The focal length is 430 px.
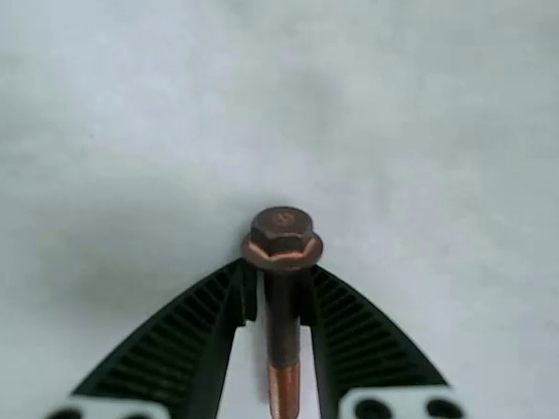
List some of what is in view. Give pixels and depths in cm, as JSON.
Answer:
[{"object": "copper bolt", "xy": [279, 297], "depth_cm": 12.1}]

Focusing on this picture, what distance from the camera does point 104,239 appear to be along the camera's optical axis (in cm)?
12.9

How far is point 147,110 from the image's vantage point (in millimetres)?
114

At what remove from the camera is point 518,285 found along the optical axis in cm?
13.8

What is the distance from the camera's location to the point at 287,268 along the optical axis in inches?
4.48

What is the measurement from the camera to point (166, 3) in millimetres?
103

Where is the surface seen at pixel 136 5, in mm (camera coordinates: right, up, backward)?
(-35, 49, -103)

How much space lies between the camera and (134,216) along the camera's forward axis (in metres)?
0.126

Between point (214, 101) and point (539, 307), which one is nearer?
point (214, 101)

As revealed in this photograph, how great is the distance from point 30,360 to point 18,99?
0.287ft

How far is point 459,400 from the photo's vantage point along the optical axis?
7.7 centimetres

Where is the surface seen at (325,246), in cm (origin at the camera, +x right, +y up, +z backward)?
(1.4, -1.2, -13.2)

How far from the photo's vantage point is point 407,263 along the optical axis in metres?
0.135

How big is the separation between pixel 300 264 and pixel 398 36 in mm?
63

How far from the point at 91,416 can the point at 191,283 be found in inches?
2.47

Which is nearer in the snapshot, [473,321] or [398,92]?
[398,92]

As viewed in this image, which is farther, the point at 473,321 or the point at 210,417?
the point at 473,321
